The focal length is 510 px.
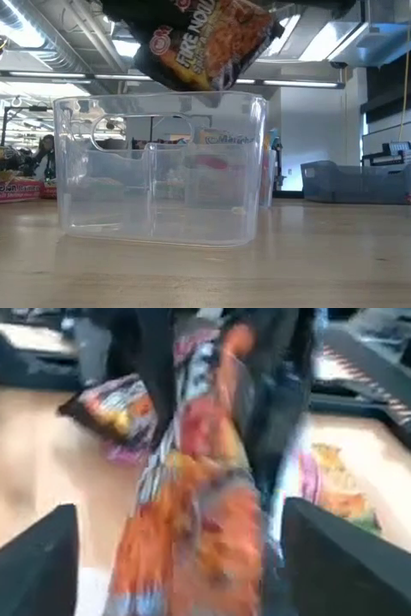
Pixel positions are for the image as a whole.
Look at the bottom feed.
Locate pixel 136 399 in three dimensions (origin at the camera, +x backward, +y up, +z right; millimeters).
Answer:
(-490, 61, -68)

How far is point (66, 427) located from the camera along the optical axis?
1.763 feet

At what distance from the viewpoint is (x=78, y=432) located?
0.538 meters

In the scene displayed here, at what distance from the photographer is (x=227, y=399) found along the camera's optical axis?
0.156 m

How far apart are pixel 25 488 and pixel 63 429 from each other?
0.109 meters

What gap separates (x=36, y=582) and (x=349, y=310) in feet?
0.796

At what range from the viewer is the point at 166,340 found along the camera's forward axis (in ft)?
0.669

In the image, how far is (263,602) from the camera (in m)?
0.133

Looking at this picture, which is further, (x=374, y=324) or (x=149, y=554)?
(x=374, y=324)

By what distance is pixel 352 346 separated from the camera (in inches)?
143.76

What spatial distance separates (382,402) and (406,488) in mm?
179

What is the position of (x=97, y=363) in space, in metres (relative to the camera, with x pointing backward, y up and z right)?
(-0.599, 0.119, -0.131)

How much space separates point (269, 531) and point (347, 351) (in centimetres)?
358.9

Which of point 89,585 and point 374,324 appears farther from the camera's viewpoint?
point 374,324

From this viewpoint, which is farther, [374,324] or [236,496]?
[374,324]

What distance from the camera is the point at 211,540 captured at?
5.35 inches

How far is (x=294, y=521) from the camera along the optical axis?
10.3 centimetres
